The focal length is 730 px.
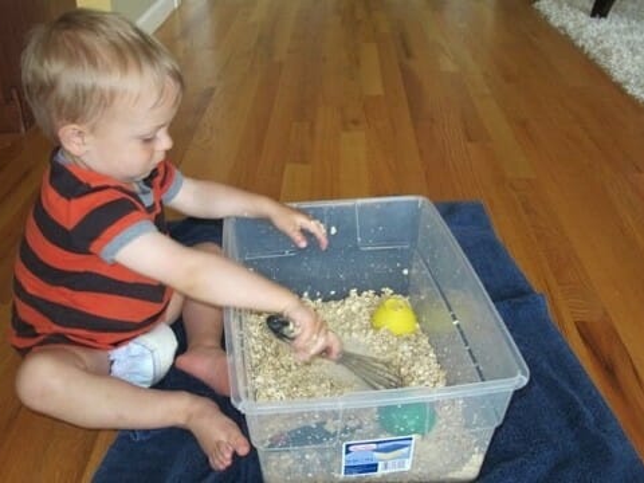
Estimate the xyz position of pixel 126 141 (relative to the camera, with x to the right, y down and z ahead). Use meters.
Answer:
(-0.21, -0.11, 0.77)

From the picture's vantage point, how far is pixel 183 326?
1.07 m

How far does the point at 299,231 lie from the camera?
1.01 metres

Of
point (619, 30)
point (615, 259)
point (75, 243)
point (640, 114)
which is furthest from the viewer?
point (619, 30)

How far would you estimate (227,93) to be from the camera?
77.9 inches

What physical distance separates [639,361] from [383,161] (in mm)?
729

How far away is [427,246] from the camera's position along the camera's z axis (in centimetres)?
110

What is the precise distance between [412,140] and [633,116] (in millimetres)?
554

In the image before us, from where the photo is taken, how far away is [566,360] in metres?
1.00

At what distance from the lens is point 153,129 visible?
0.77 meters

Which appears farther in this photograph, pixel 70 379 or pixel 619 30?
pixel 619 30

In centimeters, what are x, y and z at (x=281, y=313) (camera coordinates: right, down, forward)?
(-4, 8, 79)

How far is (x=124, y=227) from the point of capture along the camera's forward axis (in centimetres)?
76

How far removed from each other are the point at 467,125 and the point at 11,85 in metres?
1.10

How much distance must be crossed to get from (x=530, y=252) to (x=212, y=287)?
0.68 metres

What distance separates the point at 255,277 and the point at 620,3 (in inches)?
93.4

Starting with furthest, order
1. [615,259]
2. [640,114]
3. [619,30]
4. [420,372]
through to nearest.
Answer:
[619,30] → [640,114] → [615,259] → [420,372]

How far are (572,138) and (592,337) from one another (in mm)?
750

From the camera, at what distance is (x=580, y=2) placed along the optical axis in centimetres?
274

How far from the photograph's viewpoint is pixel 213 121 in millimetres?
1792

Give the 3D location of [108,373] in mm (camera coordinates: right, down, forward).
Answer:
(-263, 163, 883)

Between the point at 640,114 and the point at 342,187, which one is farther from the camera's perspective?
the point at 640,114

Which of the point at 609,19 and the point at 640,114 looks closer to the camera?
the point at 640,114
